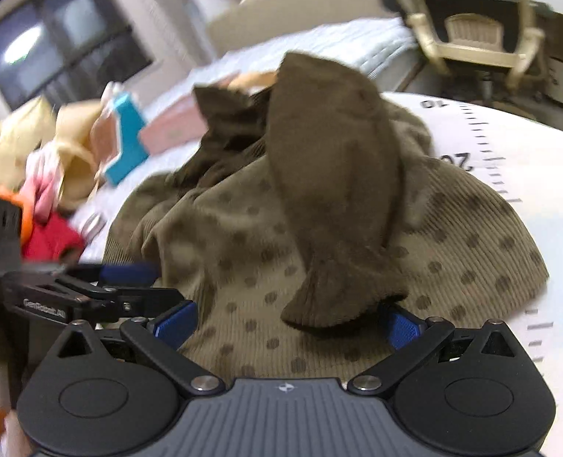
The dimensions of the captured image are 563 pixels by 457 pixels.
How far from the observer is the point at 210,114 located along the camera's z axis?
0.320 m

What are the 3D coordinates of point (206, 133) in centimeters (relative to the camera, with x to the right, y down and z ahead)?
(-9.7, -12.3, 33.1)

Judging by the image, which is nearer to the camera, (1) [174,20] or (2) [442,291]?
(2) [442,291]

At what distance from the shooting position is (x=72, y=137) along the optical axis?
22.38 inches

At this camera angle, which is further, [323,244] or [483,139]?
[483,139]

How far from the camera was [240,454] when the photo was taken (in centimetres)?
3.5

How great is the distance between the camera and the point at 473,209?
14.7 centimetres

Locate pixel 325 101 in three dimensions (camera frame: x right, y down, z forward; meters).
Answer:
(0.036, -0.105, 0.208)

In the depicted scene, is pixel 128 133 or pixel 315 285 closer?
pixel 315 285

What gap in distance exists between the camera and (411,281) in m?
0.153

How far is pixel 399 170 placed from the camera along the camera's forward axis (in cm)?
16.9

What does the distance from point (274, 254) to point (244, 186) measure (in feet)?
0.189

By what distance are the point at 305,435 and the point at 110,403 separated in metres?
0.041

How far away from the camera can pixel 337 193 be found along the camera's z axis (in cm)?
15.4

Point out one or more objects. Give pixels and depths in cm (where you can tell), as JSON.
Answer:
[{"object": "teal-and-white toy", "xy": [126, 144], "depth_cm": 55.9}, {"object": "sleeve cuff", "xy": [341, 302], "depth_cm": 13.1}, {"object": "office chair", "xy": [477, 33]}, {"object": "printed ruler scale", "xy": [503, 162], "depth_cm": 16.8}]

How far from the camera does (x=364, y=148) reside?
6.58 inches

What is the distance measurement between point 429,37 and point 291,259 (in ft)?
3.279

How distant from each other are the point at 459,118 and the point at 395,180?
0.447ft
